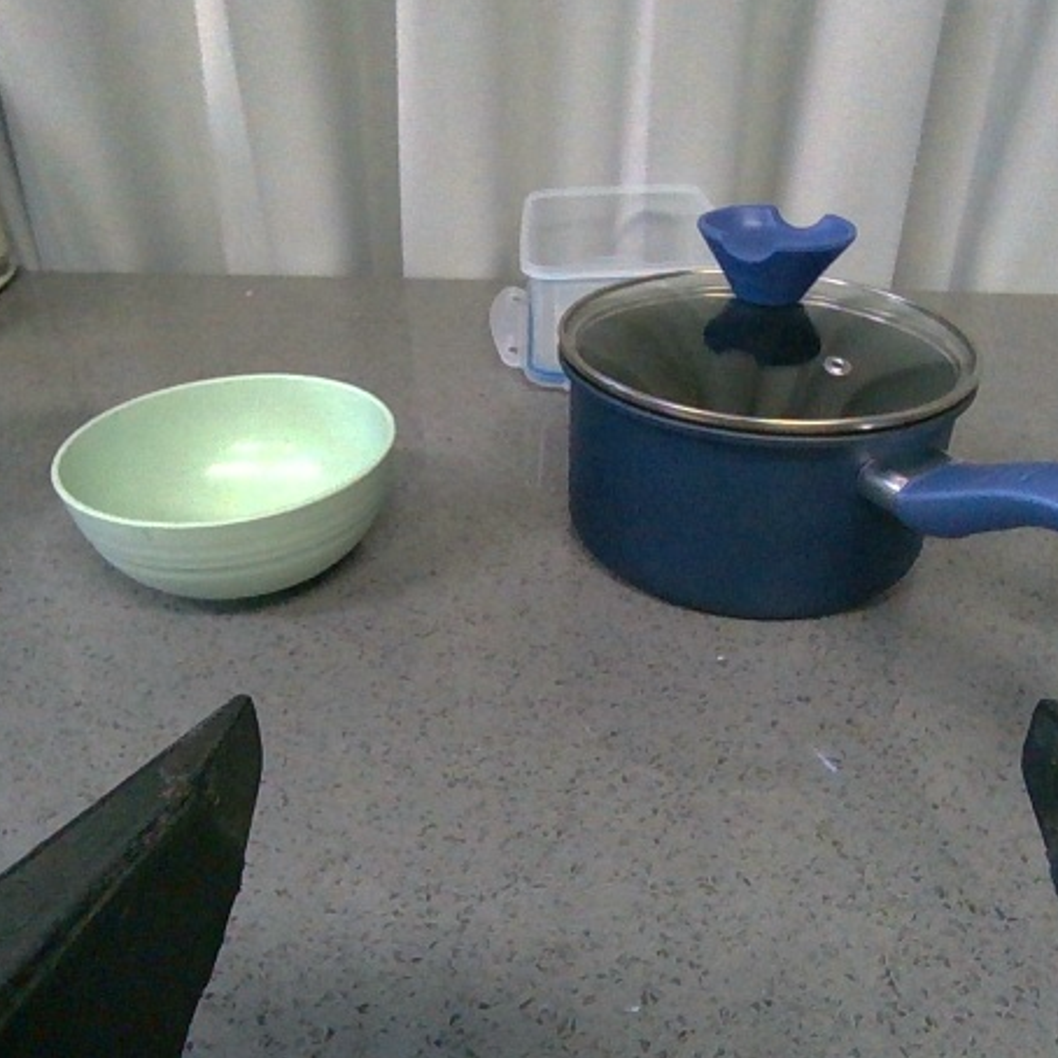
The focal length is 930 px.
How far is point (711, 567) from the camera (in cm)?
35.6
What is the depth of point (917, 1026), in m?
0.226
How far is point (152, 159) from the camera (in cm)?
73.9
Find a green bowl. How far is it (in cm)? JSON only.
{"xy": [224, 490], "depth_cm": 43.2}
